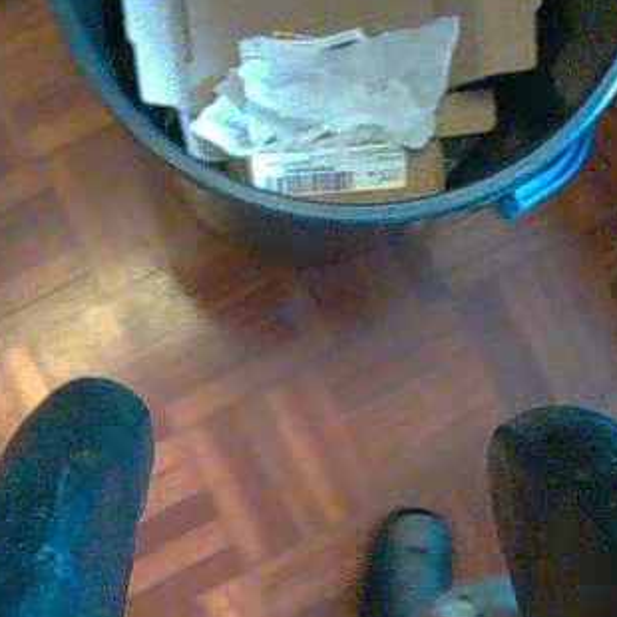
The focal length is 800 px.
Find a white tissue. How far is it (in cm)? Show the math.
Position in the image: (343, 90)
Endpoints: (218, 92), (446, 82)
Size in pixels = √((446 − 218)² + (92 − 82)²) = 228 px
Physical size ≈ 13.9 cm
Distance = focal length × physical size ÷ size in pixels = 800 × 13.9 ÷ 228 = 48.8 cm
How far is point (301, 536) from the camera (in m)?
0.652
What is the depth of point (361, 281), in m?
0.652
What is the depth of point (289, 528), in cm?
65.2
